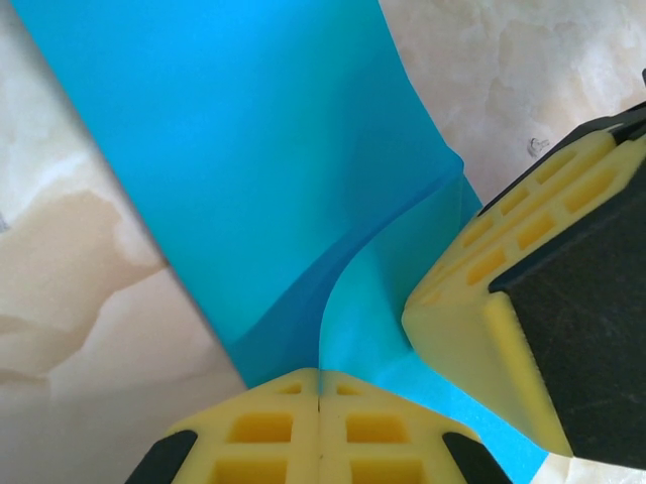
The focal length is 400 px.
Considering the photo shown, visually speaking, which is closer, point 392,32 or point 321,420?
point 321,420

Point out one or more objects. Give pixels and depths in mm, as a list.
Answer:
- sheet [232, 151]: 98 mm

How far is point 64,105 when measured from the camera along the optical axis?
0.283 ft

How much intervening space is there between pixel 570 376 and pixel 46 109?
0.112 metres

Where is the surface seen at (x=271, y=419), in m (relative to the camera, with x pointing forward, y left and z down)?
(0.071, 0.008, 0.031)

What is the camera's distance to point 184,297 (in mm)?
89

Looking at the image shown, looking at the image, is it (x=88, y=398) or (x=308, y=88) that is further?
(x=308, y=88)

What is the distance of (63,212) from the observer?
0.082 meters

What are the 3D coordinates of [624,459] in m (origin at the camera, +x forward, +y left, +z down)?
(0.061, -0.047, 0.033)

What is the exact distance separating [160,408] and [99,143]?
5.9 centimetres

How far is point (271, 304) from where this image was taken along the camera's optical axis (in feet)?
0.314

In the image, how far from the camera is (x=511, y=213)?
0.310 feet

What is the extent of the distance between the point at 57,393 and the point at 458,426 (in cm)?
7.5

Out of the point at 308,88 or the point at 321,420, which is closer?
the point at 321,420

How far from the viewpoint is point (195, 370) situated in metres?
0.087

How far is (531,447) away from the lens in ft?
0.393

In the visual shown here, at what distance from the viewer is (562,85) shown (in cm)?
16.9
